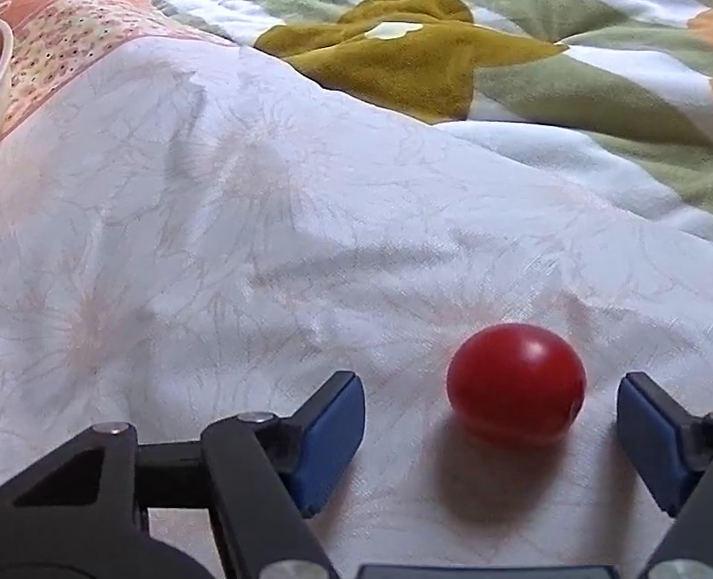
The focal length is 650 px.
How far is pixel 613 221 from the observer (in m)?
0.208

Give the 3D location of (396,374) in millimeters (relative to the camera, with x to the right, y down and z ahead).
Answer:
(10, 23, 178)

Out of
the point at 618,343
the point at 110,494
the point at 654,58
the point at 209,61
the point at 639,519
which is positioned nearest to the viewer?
the point at 110,494

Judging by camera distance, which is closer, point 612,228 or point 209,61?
point 612,228

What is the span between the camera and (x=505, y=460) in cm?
15.8

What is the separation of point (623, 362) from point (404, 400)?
0.059m

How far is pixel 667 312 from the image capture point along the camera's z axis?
172 mm

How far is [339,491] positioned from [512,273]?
81mm

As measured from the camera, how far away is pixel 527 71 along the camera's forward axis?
19.71 inches

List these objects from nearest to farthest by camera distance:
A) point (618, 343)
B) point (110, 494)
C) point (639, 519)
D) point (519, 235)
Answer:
point (110, 494) → point (639, 519) → point (618, 343) → point (519, 235)

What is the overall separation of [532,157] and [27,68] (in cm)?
34.9

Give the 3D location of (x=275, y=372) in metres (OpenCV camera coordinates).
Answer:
(-0.023, 0.023, 0.185)

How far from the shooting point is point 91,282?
0.720 ft

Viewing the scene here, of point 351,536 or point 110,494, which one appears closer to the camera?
point 110,494

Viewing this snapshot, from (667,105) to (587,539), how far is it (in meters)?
0.417

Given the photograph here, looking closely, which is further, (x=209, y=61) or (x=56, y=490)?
(x=209, y=61)

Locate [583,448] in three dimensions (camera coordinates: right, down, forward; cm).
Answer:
(5.5, 4.0, 15.4)

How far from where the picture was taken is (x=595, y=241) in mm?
199

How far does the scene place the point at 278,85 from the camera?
289mm

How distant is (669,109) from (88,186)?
1.361ft

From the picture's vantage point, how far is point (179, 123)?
26.2 cm

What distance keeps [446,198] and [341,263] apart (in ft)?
0.144

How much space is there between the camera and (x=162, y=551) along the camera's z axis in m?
0.062
